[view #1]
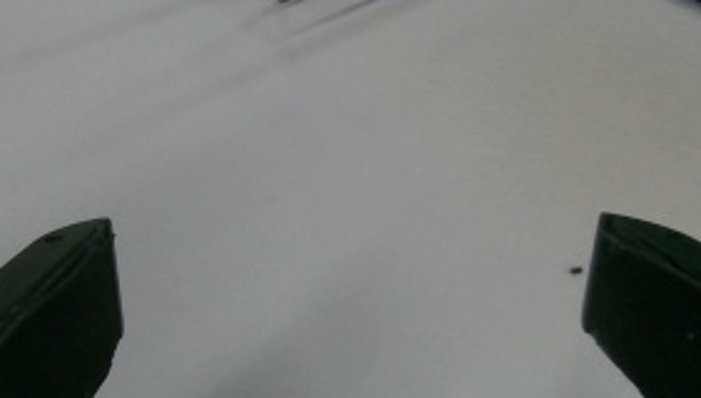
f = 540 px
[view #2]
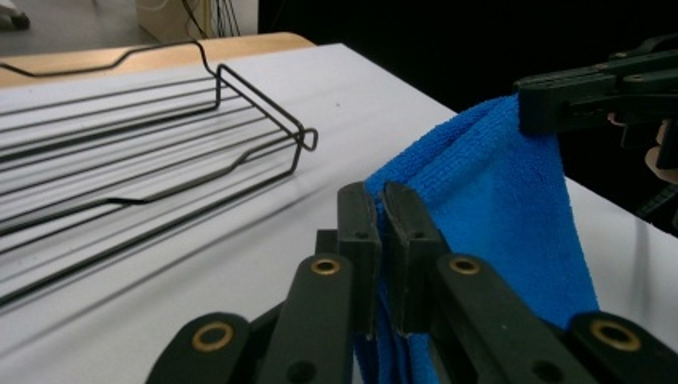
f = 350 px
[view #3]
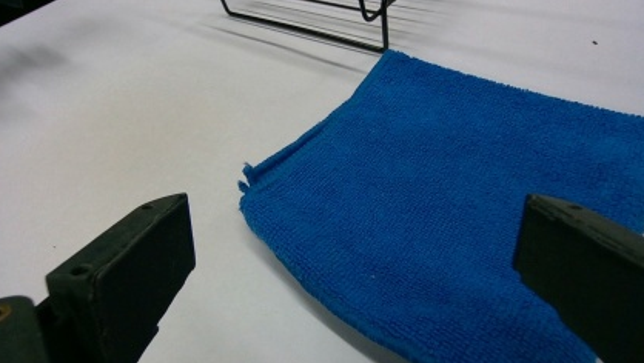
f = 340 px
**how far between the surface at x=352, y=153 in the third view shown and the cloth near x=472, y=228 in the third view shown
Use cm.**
About 7.3 cm.

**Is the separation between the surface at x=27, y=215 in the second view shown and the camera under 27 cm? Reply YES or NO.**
YES.

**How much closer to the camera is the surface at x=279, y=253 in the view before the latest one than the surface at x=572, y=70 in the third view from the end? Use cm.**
5.2 cm.

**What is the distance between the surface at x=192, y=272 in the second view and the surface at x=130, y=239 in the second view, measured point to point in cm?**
About 4.2 cm.

